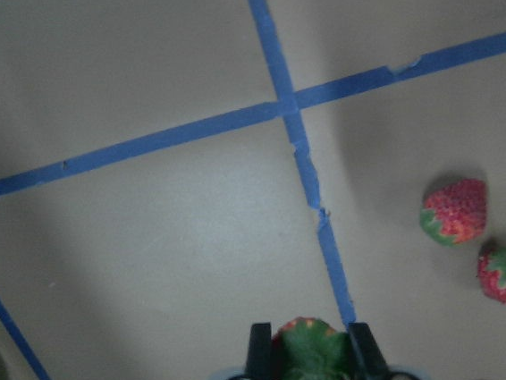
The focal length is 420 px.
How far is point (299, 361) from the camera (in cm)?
13.6
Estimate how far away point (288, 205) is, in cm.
24.2
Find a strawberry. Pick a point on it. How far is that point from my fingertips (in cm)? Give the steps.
Where the fingertips would meet: pixel (310, 349), depth ≈ 16.0 cm
Strawberry: pixel (452, 214), depth ≈ 20.9 cm
Forward = object depth - fingertip depth = 20.9 - 16.0 = 4.9 cm
Right of the fingertips ≈ 7.5 cm
Down from the fingertips ≈ -5.1 cm
Distance = √(forward² + right² + down²) = √(4.9² + 7.5² + (-5.1)²) = 10.3 cm
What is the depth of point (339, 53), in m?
0.21
